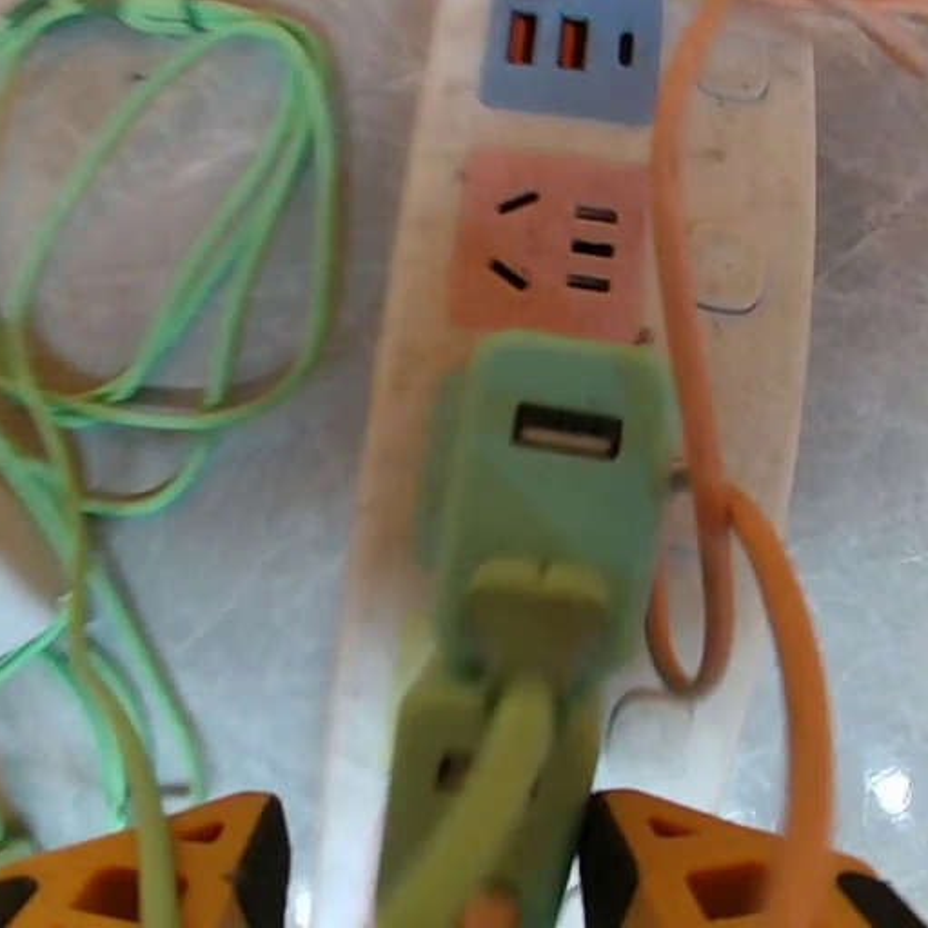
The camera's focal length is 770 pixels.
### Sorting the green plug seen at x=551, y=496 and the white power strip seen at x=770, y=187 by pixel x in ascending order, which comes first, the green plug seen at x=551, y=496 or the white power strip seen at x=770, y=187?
the green plug

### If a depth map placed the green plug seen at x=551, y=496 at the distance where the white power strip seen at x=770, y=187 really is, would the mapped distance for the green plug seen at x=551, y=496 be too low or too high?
too high

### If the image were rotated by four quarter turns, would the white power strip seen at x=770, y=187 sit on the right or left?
right

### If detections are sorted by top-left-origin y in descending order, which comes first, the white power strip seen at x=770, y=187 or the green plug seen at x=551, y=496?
the green plug

